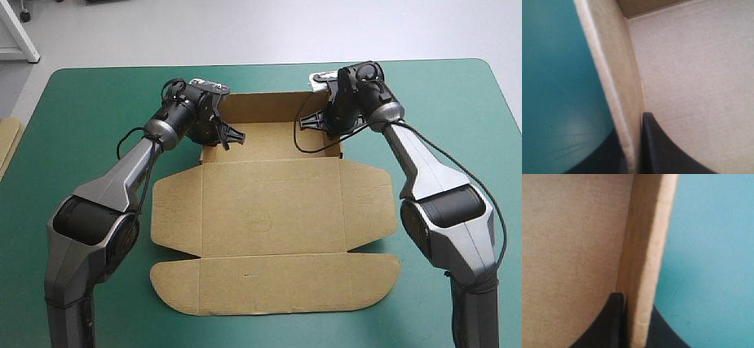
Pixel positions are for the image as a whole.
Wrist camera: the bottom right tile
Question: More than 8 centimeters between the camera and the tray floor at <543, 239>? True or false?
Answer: True.

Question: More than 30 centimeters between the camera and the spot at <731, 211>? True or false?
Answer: False.

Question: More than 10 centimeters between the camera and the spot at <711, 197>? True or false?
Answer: True.

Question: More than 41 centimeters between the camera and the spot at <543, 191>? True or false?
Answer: False.

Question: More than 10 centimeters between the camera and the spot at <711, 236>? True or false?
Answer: True.

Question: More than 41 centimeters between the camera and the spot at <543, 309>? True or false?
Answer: False.

